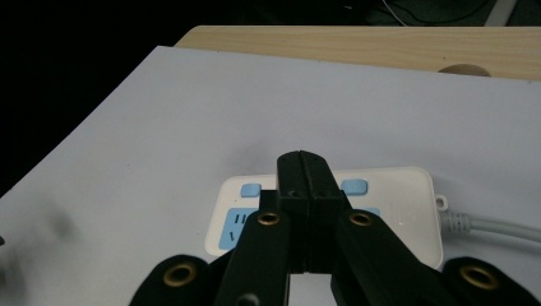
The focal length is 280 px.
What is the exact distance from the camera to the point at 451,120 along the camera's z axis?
0.227 metres

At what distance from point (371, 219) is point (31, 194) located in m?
0.551

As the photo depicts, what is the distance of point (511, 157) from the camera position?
7.62 inches

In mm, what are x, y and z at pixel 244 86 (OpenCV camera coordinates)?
(-34, -90, 372)

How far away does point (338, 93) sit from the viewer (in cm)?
29.5

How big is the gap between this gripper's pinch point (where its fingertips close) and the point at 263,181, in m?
0.121

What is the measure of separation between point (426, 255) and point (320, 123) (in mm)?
157

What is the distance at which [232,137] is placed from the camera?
1.063 feet

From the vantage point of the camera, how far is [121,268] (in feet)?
0.915

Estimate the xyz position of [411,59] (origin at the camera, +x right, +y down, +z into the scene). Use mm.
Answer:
(160, -106, 313)

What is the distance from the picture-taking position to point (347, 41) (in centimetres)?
37.6

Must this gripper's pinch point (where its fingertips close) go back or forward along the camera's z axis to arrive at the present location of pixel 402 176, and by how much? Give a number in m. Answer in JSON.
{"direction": "forward", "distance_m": 0.077}

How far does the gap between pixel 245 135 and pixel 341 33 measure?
212 mm

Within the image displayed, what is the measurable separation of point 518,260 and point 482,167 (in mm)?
64

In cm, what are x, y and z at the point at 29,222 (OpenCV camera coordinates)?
(-34.5, 10.0, 39.6)

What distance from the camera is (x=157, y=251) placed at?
0.273 meters

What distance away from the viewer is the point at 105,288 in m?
0.273

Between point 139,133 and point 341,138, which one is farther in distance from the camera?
point 139,133

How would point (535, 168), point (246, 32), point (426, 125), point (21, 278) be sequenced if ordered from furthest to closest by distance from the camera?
point (246, 32) → point (21, 278) → point (426, 125) → point (535, 168)

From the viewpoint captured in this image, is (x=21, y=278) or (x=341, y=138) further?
(x=21, y=278)

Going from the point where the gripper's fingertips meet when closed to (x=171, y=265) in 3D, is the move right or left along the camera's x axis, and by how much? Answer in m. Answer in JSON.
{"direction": "left", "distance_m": 0.029}

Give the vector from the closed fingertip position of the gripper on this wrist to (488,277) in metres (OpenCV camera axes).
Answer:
(0.033, 0.018, -0.059)

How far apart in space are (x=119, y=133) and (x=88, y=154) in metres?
0.060

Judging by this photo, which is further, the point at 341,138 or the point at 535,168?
the point at 341,138

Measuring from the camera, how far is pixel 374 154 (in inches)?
9.29

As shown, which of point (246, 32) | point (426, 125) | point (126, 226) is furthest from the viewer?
point (246, 32)

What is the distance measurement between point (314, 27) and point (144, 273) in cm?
39.9
